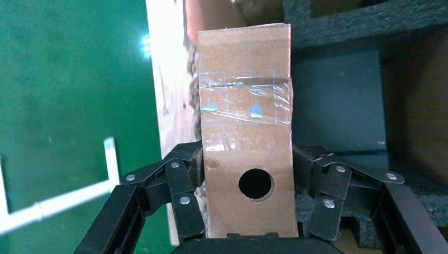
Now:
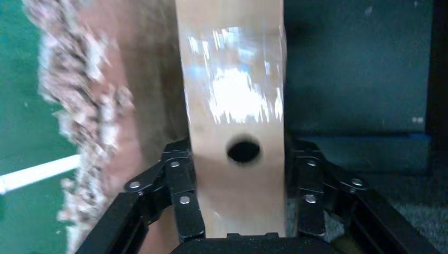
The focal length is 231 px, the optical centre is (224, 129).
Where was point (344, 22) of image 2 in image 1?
[328, 81]
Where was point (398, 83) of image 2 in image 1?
[365, 118]
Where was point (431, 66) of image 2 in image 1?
[383, 107]
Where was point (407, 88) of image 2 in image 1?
[371, 121]
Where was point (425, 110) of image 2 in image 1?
[385, 136]
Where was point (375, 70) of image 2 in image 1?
[350, 110]
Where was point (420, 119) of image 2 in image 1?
[383, 142]
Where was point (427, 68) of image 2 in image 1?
[381, 108]
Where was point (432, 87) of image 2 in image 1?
[386, 120]
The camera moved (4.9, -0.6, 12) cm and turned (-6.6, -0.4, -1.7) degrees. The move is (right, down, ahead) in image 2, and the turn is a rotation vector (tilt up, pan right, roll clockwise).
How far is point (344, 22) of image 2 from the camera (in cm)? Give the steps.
Match in image 1: (328, 81)
Lens distortion: small
Corrected for the turn = (328, 81) rotated by (6.6, 0.4, 1.7) degrees = (335, 56)
Parallax in y = 56 - 22 = 34 px
Pixels from centre = 56 - 129 = -73 px
Depth = (focal length * move down - pixels from centre * move ahead) / parallax = (231 * (-0.6) - (-73) * 12) / 34 = (-138.6 - (-876)) / 34 = 737.4 / 34 = 21.7 cm
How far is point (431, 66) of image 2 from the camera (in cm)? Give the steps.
Match in image 1: (383, 107)
Lens distortion: small
Corrected for the turn = (383, 107) rotated by (6.6, 0.4, 1.7) degrees = (389, 84)
Parallax in x = 389 - 431 = -42 px
Pixels from centre = 389 - 224 = 165 px
Depth = (focal length * move right - pixels from centre * move ahead) / parallax = (231 * 4.9 - 165 * 12) / (-42) = (1131.9 - 1980) / (-42) = -848.1 / (-42) = 20.2 cm
